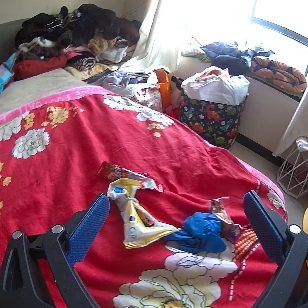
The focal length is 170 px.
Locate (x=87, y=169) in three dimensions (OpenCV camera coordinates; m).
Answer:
(-0.116, 0.027, 0.270)

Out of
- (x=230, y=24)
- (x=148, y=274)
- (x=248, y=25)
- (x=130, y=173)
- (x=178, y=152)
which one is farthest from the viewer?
(x=230, y=24)

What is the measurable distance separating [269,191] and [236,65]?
126.5cm

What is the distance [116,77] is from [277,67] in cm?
139.4

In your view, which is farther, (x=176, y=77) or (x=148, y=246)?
(x=176, y=77)

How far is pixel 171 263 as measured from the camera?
6.44 inches

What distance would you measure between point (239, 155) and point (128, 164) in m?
1.282

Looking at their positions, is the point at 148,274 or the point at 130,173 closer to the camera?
the point at 148,274

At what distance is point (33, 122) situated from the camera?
35.9 centimetres

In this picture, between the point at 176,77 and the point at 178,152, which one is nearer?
the point at 178,152

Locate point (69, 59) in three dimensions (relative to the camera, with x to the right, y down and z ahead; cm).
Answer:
(-81.0, -85.7, 120.4)

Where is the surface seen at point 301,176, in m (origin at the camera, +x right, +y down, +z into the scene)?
(1.259, 0.208, 0.991)

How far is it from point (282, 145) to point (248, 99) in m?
0.508

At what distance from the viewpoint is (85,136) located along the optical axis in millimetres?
339

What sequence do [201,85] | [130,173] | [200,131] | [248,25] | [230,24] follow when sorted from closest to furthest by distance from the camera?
[130,173]
[201,85]
[200,131]
[248,25]
[230,24]

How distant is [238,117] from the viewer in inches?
43.70

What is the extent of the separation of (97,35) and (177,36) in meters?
0.801

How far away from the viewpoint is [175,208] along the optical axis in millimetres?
251

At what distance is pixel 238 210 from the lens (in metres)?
0.258

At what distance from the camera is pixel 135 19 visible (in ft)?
5.058

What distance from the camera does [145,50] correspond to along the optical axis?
1419 millimetres

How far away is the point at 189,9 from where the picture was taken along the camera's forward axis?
1307 millimetres

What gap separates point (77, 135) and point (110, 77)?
41.14 inches
